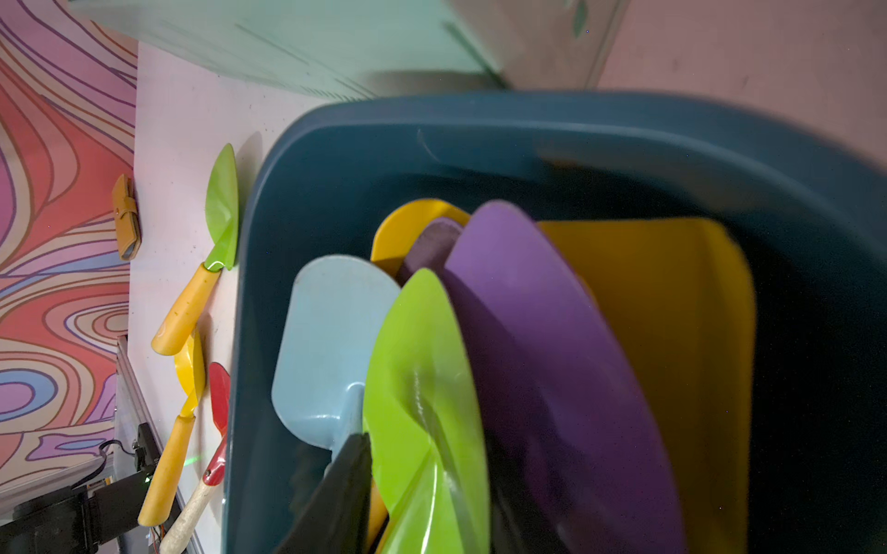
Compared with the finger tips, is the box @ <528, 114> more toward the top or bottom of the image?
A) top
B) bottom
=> A) top
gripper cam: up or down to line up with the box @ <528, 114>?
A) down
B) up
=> B) up
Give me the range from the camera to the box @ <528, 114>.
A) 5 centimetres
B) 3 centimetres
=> A) 5 centimetres
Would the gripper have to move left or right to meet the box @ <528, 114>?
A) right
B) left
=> A) right
